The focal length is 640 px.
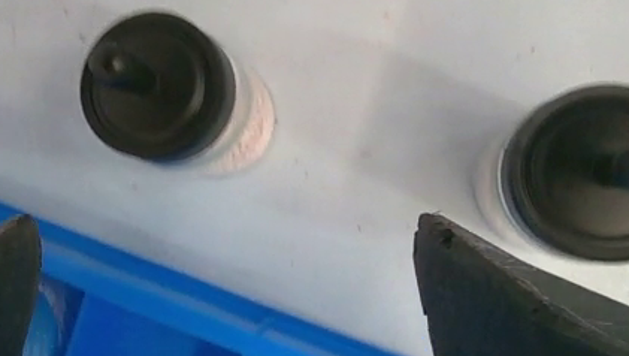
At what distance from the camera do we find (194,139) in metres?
0.255

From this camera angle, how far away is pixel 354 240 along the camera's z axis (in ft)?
1.142

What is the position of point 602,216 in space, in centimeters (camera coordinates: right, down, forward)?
(9.5, 1.2, 22.8)

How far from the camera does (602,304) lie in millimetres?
97

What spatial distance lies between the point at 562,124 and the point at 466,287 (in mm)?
130

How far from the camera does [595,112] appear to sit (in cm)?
22.8

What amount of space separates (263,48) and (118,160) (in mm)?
107

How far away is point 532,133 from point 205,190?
188mm

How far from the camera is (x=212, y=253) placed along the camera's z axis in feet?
1.173

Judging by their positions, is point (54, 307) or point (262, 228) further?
point (262, 228)

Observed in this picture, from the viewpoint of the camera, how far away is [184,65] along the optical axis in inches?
9.85

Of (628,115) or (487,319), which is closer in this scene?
(487,319)

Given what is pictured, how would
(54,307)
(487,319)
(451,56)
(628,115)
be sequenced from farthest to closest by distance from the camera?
(451,56), (54,307), (628,115), (487,319)

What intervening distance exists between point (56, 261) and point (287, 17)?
18.2 centimetres

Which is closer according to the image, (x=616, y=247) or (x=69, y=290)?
(x=616, y=247)

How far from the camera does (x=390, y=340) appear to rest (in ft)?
1.128

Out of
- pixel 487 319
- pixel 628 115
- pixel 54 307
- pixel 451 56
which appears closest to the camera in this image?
pixel 487 319

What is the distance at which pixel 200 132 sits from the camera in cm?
25.5

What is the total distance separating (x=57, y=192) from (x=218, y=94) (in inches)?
6.68

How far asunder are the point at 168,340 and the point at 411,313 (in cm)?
13.3

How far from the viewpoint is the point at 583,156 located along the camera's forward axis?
22.8 cm

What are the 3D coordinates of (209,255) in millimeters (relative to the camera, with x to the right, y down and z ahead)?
(-59, 43, 358)

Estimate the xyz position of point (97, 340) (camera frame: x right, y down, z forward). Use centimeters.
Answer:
(-11.4, 8.5, 32.7)
